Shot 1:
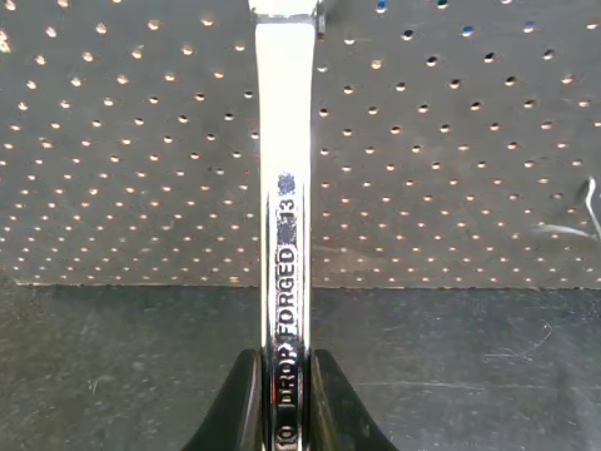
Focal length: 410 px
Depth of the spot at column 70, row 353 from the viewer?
324 mm
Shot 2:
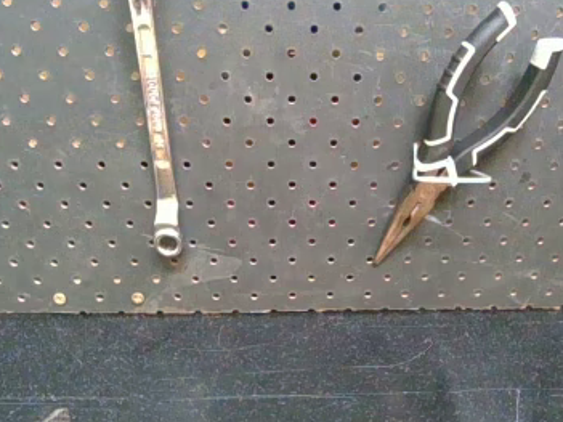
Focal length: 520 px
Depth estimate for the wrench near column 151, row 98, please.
309 mm
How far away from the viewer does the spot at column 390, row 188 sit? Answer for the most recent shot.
329 mm
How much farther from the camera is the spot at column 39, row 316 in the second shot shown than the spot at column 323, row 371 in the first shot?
273 mm
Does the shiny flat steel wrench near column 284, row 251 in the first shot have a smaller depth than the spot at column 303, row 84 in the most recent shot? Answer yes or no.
yes
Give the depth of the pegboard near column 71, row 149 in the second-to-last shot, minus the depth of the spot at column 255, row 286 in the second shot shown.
-110 mm
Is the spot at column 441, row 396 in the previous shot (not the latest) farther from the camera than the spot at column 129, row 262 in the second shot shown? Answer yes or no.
no
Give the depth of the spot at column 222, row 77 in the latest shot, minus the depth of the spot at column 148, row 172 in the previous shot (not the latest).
57 mm
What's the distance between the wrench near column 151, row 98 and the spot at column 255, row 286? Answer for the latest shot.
136 mm
